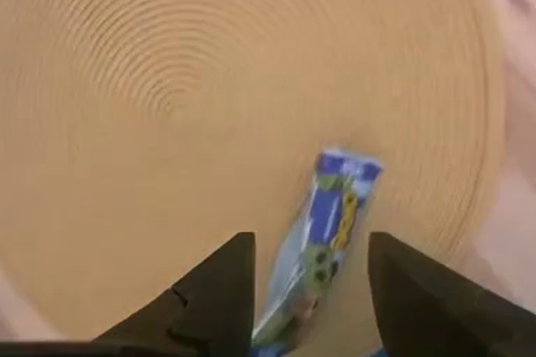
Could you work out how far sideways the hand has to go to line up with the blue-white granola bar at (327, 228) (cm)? Close to 1.9 cm to the right.
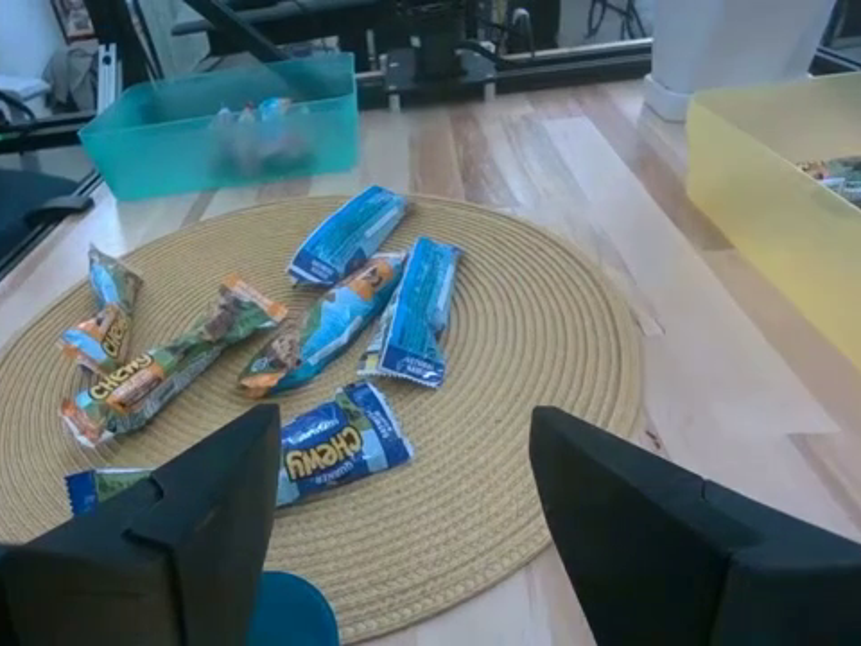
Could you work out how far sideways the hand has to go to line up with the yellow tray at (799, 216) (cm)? Close to 21.4 cm to the right.
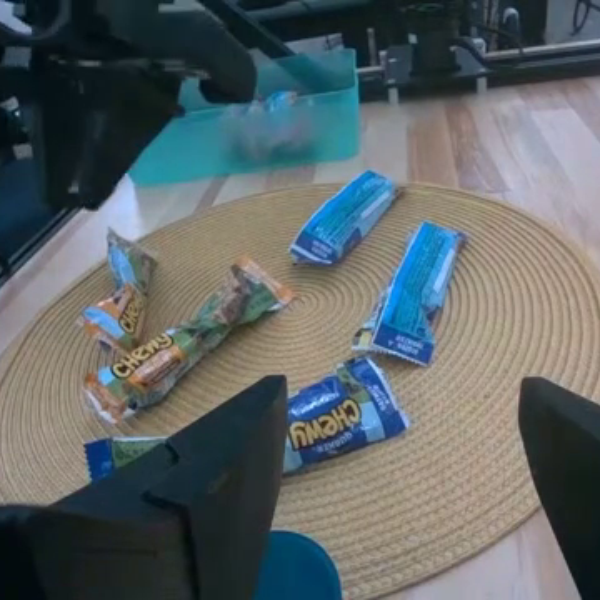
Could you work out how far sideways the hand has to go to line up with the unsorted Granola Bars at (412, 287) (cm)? Close to 2.2 cm to the right.
